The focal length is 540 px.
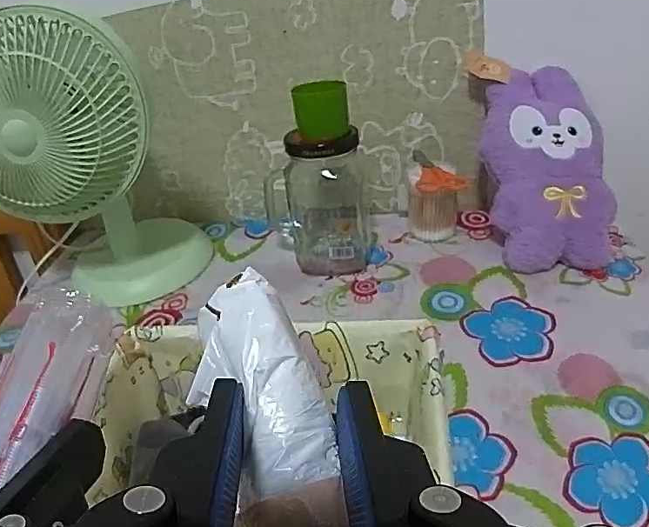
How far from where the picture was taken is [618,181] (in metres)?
0.606

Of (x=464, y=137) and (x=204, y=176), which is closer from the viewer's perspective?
(x=464, y=137)

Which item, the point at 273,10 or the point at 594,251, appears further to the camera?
the point at 273,10

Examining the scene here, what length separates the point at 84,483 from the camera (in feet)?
0.400

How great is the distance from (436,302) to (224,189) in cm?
31.9

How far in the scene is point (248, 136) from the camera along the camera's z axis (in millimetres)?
628

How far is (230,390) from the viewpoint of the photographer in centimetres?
11.2

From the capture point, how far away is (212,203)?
2.220 ft

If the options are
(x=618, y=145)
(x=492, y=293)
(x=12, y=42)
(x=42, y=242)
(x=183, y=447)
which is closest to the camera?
(x=183, y=447)

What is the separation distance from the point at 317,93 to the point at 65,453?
0.405m

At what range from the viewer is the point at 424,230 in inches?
23.12

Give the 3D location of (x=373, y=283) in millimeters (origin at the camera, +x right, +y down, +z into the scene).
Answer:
(48, 19, 526)

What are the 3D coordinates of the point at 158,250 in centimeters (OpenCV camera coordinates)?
(-18.7, -1.4, 58.7)

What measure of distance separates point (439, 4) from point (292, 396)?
0.532 metres

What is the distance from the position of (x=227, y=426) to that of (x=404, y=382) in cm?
24.0

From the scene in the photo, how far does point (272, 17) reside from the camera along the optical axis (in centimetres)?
55.1

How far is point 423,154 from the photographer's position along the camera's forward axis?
23.66 inches

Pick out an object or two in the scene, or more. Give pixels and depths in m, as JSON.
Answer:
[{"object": "floral tablecloth table", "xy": [598, 406], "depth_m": 0.351}, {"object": "purple plush rabbit", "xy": [549, 179], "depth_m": 0.486}, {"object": "cotton-swab jar", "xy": [434, 196], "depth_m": 0.554}, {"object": "white plastic bag", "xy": [272, 381], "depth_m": 0.121}, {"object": "green desk fan", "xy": [50, 153], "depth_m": 0.404}, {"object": "striped packet", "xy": [36, 390], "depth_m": 0.126}]
